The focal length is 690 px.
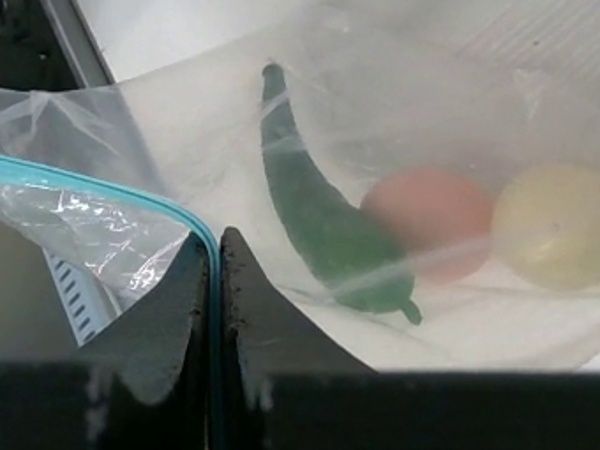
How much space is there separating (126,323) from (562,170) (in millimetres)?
244

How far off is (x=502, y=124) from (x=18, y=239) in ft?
1.440

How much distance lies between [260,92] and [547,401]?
15.17 inches

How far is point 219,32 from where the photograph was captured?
0.424m

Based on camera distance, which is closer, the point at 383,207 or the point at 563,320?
the point at 563,320

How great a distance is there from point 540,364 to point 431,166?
0.331 ft

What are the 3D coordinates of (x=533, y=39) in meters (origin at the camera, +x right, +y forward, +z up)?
(0.099, 0.303, 0.079)

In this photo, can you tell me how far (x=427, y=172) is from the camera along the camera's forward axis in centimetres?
34.3

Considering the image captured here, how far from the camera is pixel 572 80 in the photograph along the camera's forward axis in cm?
29.4

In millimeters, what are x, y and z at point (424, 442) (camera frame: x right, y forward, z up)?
(6, 33, -10)

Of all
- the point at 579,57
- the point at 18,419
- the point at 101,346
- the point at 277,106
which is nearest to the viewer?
the point at 18,419

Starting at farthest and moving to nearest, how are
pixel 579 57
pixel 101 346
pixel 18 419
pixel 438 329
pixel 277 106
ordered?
pixel 277 106, pixel 438 329, pixel 579 57, pixel 101 346, pixel 18 419

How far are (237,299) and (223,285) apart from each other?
0.011 meters

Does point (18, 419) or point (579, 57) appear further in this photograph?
point (579, 57)

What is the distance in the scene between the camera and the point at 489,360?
332mm

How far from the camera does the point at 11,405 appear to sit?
33mm

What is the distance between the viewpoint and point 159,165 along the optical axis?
0.450 m

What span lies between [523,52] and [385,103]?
0.244 ft

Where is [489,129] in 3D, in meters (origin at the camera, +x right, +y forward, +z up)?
(0.086, 0.326, 0.044)

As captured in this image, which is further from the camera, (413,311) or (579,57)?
(413,311)

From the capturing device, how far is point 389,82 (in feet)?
1.162

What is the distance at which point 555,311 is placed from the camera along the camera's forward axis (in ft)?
1.018

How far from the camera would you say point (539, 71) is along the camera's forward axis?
302 millimetres
